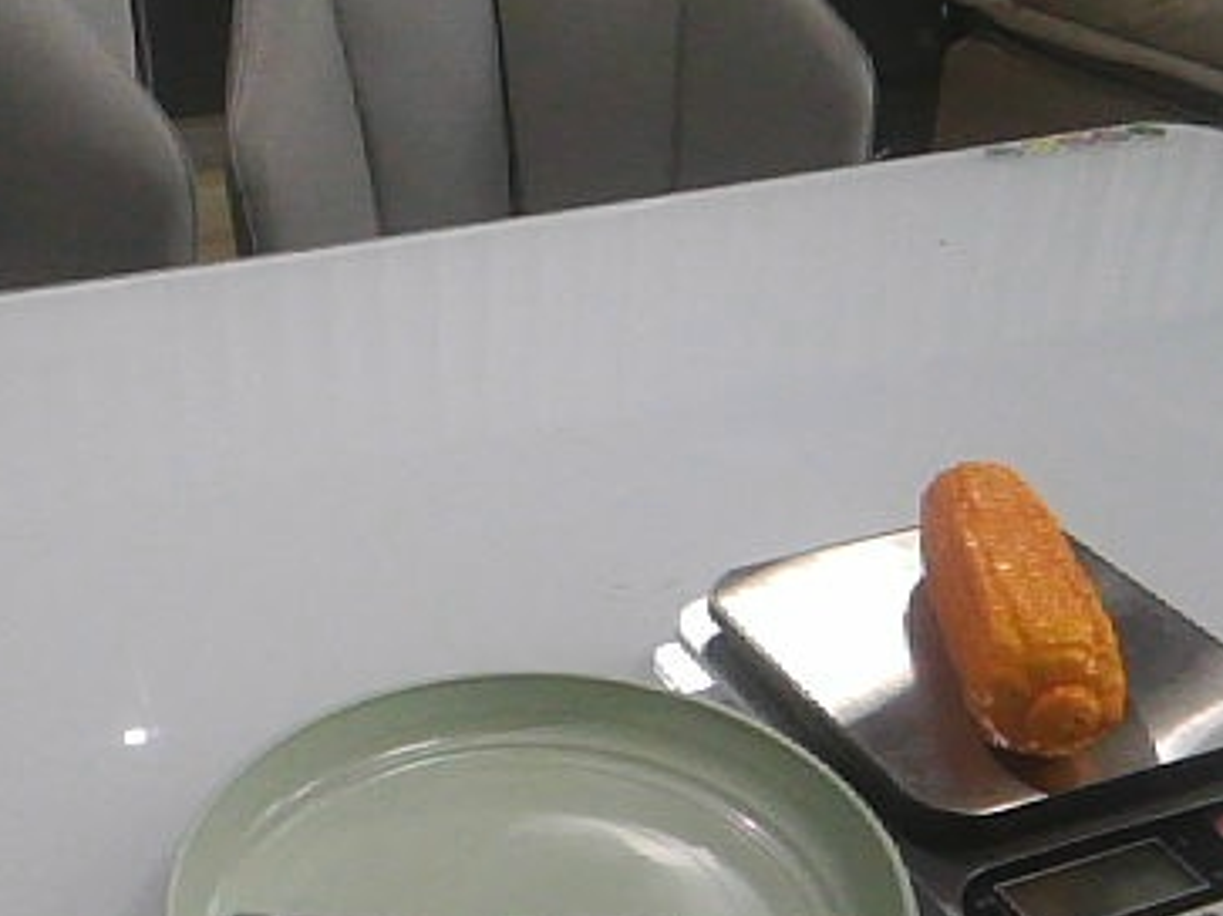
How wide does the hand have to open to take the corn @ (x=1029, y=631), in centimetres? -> About 4.4 centimetres
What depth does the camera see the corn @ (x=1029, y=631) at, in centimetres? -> About 45.3 centimetres
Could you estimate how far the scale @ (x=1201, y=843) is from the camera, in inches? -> About 18.2 inches
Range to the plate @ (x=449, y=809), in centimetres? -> About 49.9 centimetres
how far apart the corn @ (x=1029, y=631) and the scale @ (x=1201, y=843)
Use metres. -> About 0.078 metres
